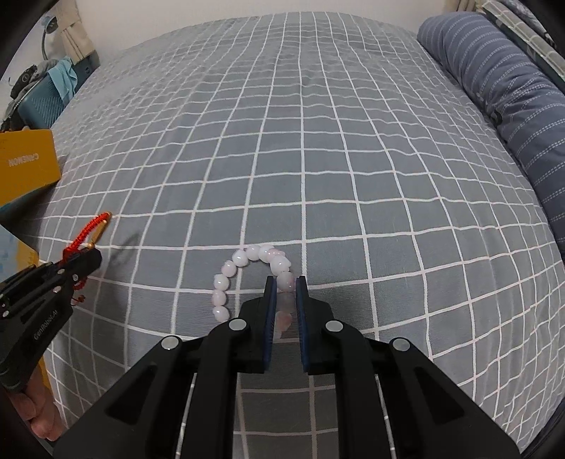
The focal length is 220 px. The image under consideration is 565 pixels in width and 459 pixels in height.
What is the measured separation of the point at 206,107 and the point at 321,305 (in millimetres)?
323

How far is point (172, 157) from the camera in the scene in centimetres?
22.4

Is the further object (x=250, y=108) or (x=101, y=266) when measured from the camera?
(x=250, y=108)

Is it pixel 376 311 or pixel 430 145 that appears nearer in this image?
pixel 376 311

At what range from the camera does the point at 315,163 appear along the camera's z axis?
21.1 cm

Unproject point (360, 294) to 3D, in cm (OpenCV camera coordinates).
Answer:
(5.2, 4.6, 14.4)

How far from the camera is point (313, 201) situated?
0.18 meters

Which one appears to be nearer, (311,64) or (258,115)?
(258,115)

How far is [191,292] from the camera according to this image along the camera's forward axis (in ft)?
0.48

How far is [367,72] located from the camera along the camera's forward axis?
0.35 meters

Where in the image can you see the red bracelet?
[88, 231]

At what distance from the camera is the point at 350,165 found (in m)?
0.21

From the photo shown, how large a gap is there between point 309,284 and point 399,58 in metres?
0.66

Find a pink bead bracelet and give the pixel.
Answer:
[240,261]

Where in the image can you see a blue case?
[46,99]

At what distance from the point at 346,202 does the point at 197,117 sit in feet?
0.80

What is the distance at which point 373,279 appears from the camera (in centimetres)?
14.9

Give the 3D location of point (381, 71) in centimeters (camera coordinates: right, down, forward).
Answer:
(21.1, -35.3, 35.6)

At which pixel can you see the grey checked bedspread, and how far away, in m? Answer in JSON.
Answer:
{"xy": [317, 159], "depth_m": 0.214}

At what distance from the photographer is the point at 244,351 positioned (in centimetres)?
6.4

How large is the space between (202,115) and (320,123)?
0.563 feet
